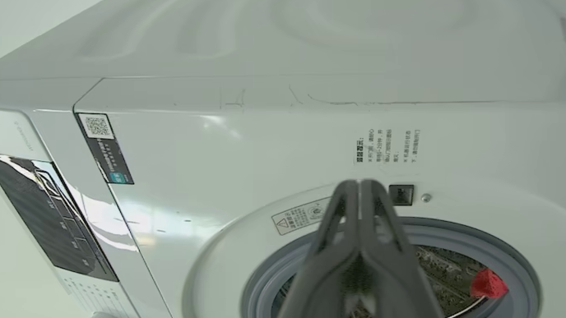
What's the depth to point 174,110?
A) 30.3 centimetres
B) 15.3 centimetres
A) 30.3 centimetres
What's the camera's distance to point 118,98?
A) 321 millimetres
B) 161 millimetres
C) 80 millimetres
A) 321 millimetres
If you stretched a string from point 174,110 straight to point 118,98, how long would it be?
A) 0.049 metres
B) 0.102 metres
A) 0.049 metres
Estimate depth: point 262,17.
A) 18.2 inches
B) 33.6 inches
A) 18.2 inches
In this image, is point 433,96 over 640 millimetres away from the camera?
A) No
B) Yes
A) No
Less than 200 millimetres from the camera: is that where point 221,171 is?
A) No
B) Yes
A) No
